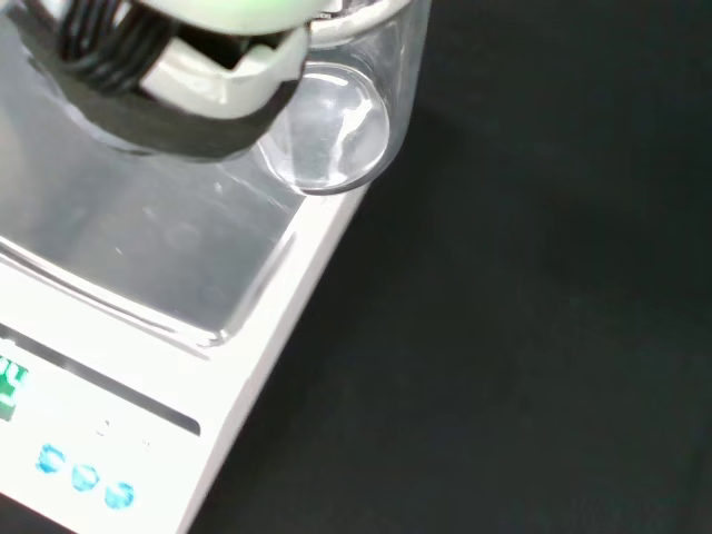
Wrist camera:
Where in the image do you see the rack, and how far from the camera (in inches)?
I'd need a view that shows the rack, and this one doesn't.
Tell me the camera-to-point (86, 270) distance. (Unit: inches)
Looks like 11.0 in.
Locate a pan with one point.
(144, 238)
